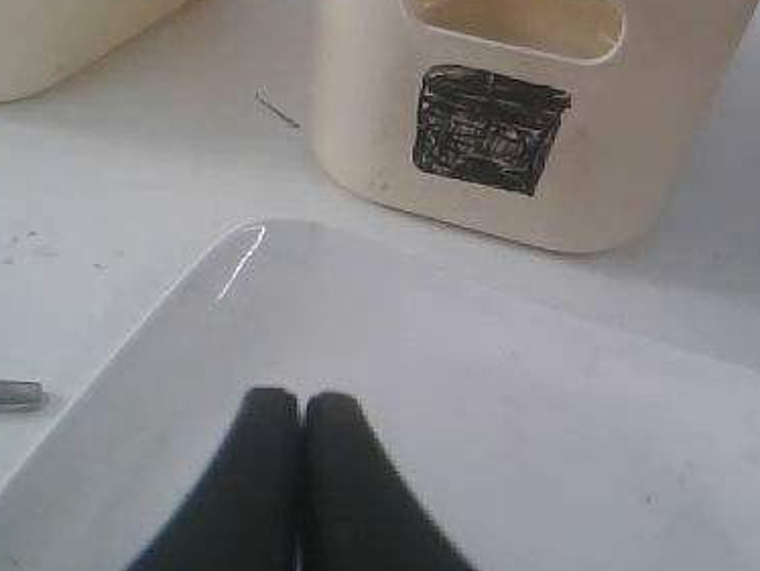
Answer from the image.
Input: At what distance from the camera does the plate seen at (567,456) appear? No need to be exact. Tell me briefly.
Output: Its depth is about 33 centimeters.
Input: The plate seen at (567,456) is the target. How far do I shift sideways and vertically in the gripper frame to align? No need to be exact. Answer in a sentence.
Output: Move the gripper 9 centimeters to the right and 13 centimeters down.
